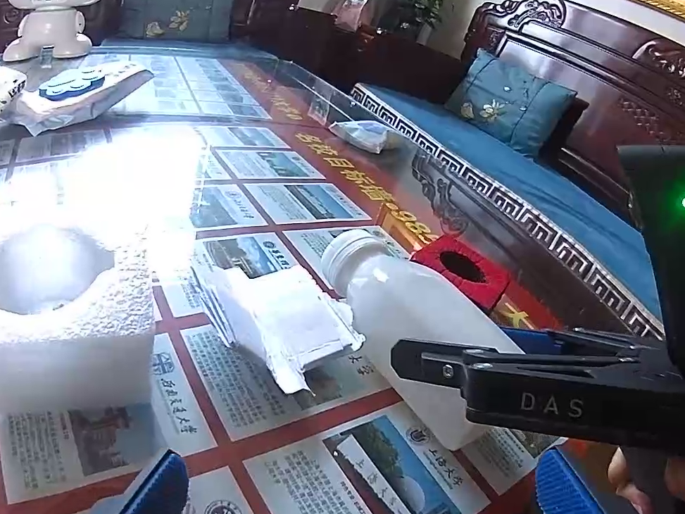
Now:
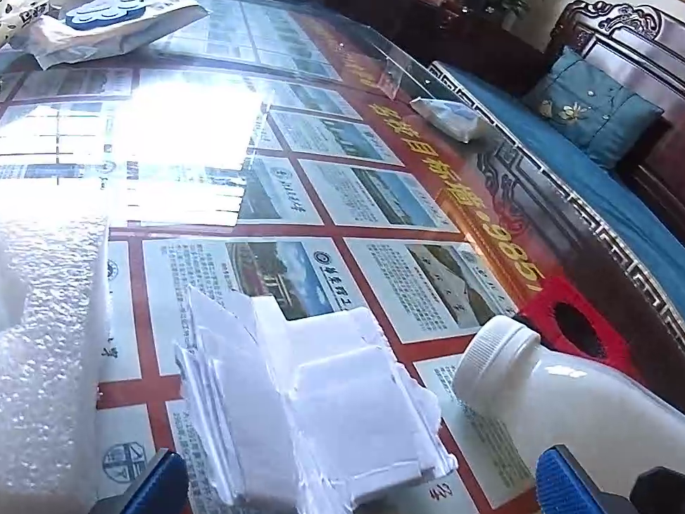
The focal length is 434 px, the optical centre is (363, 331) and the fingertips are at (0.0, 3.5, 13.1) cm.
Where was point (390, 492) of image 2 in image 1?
[325, 363]
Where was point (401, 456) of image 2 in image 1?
[329, 339]
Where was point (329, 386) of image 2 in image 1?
[280, 308]
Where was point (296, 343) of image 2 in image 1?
[256, 290]
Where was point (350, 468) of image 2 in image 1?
[298, 349]
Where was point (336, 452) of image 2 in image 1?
[288, 342]
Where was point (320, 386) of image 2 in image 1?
[274, 308]
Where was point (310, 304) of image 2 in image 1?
[264, 271]
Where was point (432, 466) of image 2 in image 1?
[350, 343]
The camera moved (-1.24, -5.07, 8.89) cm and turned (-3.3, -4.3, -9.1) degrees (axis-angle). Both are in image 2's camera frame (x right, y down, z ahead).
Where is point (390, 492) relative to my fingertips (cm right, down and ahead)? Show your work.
In image 1: (325, 363)
Lens distortion: small
With the camera's turn undone = (325, 363) rotated by (3.3, 4.3, 9.1) degrees = (355, 334)
Parallax in y = 334 - 492 = -158 px
Pixels from centre = 334 - 331 = 3 px
Depth = (focal length * move down - pixels from centre * move ahead) / parallax = (434 * (-5.07) - 3 * 8.89) / (-158) = (-2200.38 - 26.67) / (-158) = -2227.05 / (-158) = 14.1 cm
Right of the camera ≈ 0.9 cm
Down from the camera ≈ 5.5 cm
Offset = (right, down, depth) - fingertips = (0.9, 5.5, 14.1) - (0.0, 3.5, 13.1) = (0.9, 2.0, 1.0) cm
Would closing now pinch that exact spot? no
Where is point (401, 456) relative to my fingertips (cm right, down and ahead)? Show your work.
In image 1: (329, 339)
Lens distortion: small
With the camera's turn undone = (329, 339) rotated by (3.3, 4.3, 9.1) degrees = (363, 311)
Parallax in y = 311 - 456 = -145 px
Pixels from centre = 311 - 331 = -20 px
Depth = (focal length * move down - pixels from centre * move ahead) / parallax = (434 * (-5.07) - (-20) * 8.89) / (-145) = (-2200.38 - (-177.8)) / (-145) = -2022.58 / (-145) = 13.9 cm
Right of the camera = (x - centre x) * depth / focal length = (401 - 363) * 13.9 / 434 = 1.2 cm
Down from the camera = (y - centre y) * depth / focal length = (456 - 331) * 13.9 / 434 = 4.0 cm
Offset = (right, down, depth) - fingertips = (1.2, 4.0, 13.9) - (0.0, 3.5, 13.1) = (1.2, 0.5, 0.8) cm
Would closing now pinch that exact spot? maybe
